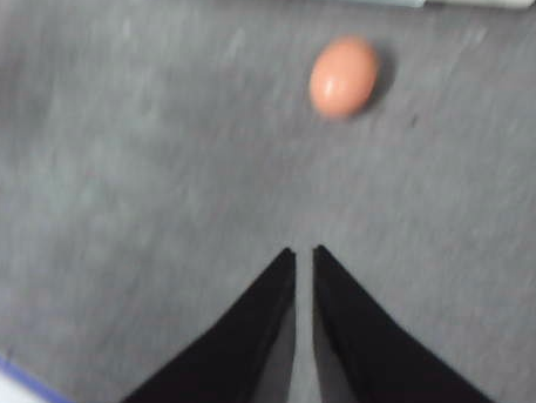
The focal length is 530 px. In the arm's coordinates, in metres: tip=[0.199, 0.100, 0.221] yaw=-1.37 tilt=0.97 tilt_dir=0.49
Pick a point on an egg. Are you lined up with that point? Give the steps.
Egg: at (345, 69)
Spot straight below the gripper: (443, 373)
Gap right in the image: about -0.034 m
Gap up in the image: about 0.180 m
Image right, in the arm's axes = (cos(yaw), sin(yaw)) = (cos(-1.37), sin(-1.37)) = (0.199, -0.980)
Image up, in the arm's axes = (-sin(yaw), cos(yaw)) = (0.980, 0.199)
Move = gap right * image right + gap up * image up = -0.034 * (0.199, -0.980) + 0.180 * (0.980, 0.199) = (0.170, 0.069) m
Goal = tip + move = (0.199, 0.100) + (0.170, 0.069) = (0.369, 0.169) m
Distance to move = sqrt(0.170^2 + 0.069^2) = 0.183 m
Lined up (within 0.02 m)? 0.183 >= 0.02, so no
